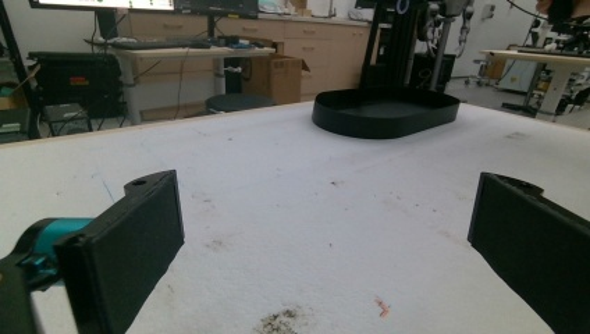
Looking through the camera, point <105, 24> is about 147 cm away.
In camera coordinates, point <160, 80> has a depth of 172 cm.
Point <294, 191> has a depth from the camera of 26 cm.
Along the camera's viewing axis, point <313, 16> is 272 cm out.
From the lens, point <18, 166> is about 27 cm away.
